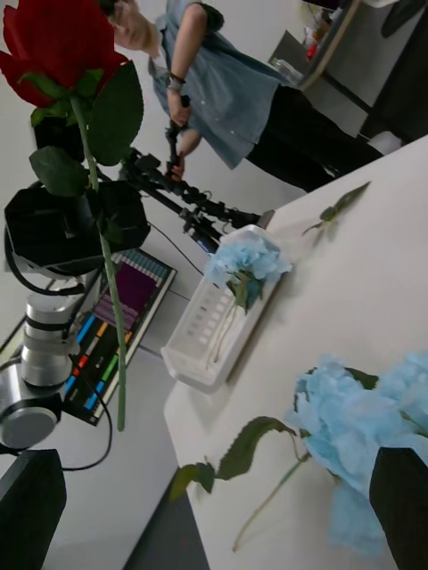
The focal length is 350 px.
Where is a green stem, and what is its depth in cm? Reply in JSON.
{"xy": [294, 468], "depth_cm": 42.7}
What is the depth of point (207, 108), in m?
1.545
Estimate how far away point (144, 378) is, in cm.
252.2
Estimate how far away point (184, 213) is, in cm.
134.6
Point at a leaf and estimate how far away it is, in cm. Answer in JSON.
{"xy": [240, 458], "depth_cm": 36.9}
